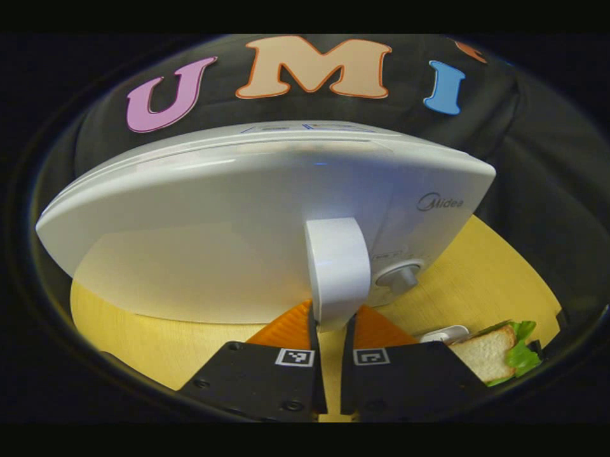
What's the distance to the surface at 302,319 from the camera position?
Around 11.2 centimetres.
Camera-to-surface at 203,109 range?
Somewhere near 32.9 centimetres.
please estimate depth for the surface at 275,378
About 5.3 centimetres from the camera.
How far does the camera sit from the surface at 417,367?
5.1 centimetres.
